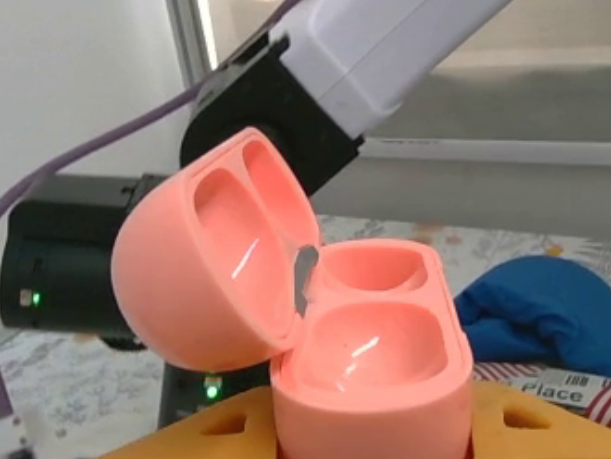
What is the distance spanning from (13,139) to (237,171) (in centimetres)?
79.8

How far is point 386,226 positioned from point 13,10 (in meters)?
0.483

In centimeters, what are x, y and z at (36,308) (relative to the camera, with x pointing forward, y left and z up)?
(31.9, 11.2, -3.2)

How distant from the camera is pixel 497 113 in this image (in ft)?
2.867

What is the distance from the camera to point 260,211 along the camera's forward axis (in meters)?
0.093

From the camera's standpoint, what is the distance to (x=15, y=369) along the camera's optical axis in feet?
2.367

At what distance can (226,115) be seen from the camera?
289 millimetres

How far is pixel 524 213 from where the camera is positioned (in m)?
0.906

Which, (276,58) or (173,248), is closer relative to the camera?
(173,248)

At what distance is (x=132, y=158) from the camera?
96.9 centimetres

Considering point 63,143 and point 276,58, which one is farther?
point 63,143

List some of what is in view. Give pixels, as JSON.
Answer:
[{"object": "flag-printed pouch", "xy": [595, 408]}]

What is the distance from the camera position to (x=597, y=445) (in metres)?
0.076

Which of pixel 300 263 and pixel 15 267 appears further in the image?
pixel 15 267

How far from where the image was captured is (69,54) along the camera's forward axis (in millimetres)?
865

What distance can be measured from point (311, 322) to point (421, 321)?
0.038ft

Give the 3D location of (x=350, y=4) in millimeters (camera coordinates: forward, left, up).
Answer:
(280, -18, 89)

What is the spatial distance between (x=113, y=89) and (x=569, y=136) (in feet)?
1.857
